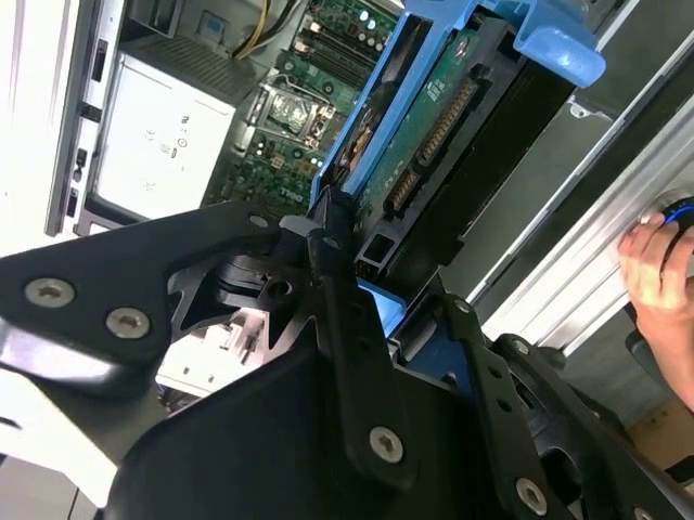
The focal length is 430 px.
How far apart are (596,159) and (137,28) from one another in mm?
332

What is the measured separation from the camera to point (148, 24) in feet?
0.88

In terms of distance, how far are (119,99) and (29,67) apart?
9.20 inches

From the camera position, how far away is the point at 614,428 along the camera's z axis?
1.91 meters

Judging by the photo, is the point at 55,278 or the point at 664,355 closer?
the point at 55,278

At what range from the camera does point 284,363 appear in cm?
7.9

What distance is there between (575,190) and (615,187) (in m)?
0.24

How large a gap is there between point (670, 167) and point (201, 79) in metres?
0.50

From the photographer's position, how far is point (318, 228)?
12.1 cm

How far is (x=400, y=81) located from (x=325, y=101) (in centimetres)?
29.2

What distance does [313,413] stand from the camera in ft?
0.24

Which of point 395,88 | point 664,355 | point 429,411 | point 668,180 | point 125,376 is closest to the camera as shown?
point 125,376

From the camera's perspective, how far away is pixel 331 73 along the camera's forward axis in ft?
1.33

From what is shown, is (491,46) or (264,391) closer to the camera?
(264,391)

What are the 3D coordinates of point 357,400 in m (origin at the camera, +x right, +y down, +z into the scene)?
(0.002, 0.023, 0.069)

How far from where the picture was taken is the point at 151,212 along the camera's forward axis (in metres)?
0.34

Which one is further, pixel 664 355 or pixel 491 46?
pixel 664 355

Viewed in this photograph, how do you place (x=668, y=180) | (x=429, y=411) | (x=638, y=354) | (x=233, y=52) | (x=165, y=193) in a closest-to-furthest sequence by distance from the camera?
(x=429, y=411)
(x=165, y=193)
(x=233, y=52)
(x=668, y=180)
(x=638, y=354)

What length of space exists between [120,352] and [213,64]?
342mm

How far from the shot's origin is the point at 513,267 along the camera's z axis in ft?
1.13

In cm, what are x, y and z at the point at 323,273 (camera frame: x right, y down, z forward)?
(-0.5, 0.4, 10.0)

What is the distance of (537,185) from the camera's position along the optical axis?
358mm

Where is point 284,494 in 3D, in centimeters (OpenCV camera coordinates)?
(-0.8, 3.2, 5.9)
